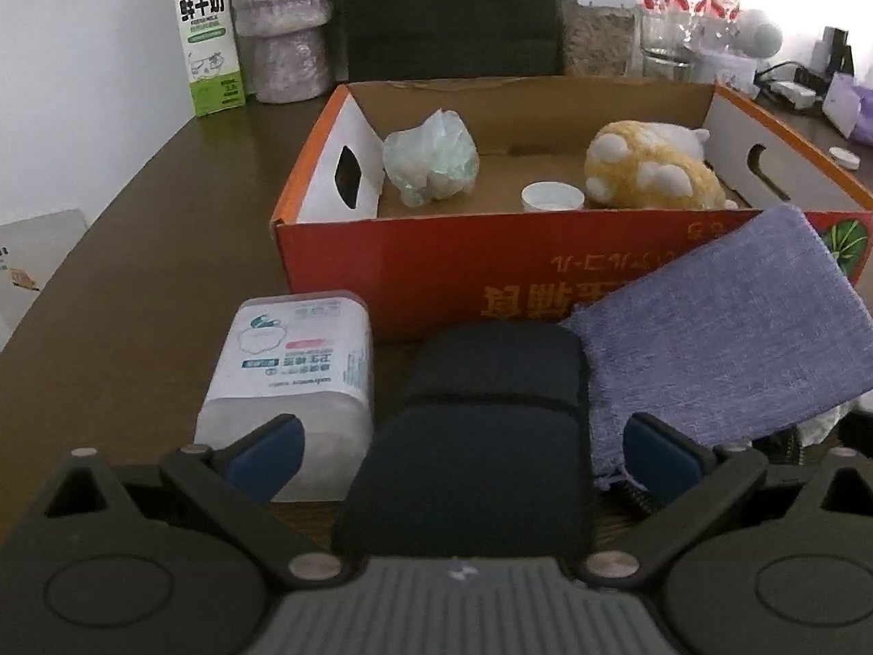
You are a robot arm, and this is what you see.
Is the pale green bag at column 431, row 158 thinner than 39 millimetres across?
no
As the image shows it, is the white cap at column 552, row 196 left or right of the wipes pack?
right
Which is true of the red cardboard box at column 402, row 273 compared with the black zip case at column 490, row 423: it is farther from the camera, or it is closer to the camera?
farther
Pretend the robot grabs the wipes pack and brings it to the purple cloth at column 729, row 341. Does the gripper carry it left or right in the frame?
right
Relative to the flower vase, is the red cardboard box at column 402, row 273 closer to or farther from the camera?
closer
